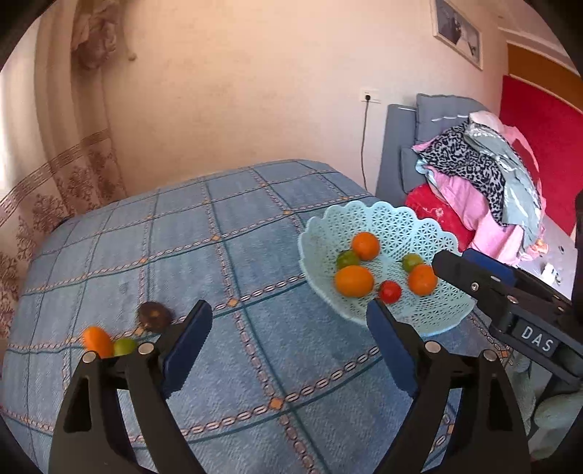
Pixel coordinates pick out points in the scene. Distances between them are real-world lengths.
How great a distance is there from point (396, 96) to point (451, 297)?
160.2 centimetres

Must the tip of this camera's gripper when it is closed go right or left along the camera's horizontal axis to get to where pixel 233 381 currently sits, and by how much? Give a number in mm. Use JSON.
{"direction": "left", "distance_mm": 53}

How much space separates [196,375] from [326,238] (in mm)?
222

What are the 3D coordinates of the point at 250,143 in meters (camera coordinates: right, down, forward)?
(-0.212, -0.528, 1.129)

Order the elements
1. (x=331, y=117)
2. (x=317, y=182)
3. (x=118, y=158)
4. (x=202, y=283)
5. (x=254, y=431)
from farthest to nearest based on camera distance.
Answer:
(x=331, y=117), (x=118, y=158), (x=317, y=182), (x=202, y=283), (x=254, y=431)

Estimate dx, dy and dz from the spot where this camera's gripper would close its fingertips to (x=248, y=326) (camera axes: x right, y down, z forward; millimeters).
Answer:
(-44, 58, 97)

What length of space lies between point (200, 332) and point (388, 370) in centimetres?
18.4

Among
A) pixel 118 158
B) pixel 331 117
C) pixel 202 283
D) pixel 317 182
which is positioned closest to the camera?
pixel 202 283

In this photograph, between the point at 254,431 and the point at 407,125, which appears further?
the point at 407,125

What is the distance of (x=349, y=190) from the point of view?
44.9cm

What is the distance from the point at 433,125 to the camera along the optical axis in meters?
1.158

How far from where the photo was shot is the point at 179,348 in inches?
2.81

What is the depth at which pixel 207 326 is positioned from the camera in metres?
0.099

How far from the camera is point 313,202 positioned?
0.409m

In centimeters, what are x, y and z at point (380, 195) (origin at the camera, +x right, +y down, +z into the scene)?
(71.9, -35.5, 163.2)

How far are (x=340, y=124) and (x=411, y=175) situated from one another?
1.893 ft

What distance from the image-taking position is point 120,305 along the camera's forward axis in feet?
0.757

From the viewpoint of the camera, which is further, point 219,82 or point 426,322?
point 219,82

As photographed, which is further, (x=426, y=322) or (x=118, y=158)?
(x=118, y=158)

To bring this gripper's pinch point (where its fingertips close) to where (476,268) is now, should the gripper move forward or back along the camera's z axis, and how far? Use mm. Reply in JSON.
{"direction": "back", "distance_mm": 33}

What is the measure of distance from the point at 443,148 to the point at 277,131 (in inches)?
42.51

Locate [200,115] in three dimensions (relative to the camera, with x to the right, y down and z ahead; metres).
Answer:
(-0.444, -0.630, 0.934)

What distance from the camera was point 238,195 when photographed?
1.457 feet

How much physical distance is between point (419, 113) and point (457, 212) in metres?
0.702

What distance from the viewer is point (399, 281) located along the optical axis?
257 millimetres

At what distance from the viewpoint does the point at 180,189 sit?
0.487m

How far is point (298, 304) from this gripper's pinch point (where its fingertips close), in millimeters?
125
